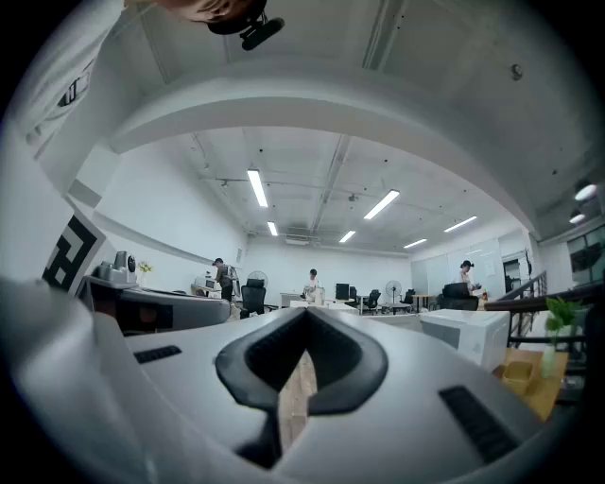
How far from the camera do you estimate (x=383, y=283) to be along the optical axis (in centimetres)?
500.7

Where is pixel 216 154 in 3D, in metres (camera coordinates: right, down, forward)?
(-1.663, -1.539, 2.152)

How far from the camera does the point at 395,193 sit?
7.357ft

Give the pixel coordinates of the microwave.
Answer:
(472,336)

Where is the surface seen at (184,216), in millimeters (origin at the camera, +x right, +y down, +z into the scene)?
(-2403, -433, 2283)

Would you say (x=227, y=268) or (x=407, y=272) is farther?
(x=407, y=272)

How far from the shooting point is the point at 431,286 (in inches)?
155.49

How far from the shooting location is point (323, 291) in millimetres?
2732

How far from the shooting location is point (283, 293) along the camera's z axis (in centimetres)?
454.4

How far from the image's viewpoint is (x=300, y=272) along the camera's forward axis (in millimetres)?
5010

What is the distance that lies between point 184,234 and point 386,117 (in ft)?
11.321

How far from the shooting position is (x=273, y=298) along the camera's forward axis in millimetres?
4578

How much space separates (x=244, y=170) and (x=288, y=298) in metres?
3.932

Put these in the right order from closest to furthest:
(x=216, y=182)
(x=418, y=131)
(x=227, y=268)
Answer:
(x=418, y=131) → (x=216, y=182) → (x=227, y=268)

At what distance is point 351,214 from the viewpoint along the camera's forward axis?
4.195 m

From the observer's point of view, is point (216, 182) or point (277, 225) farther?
point (277, 225)

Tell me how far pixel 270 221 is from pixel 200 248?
6.353 feet

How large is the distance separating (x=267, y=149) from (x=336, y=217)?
2.919 meters
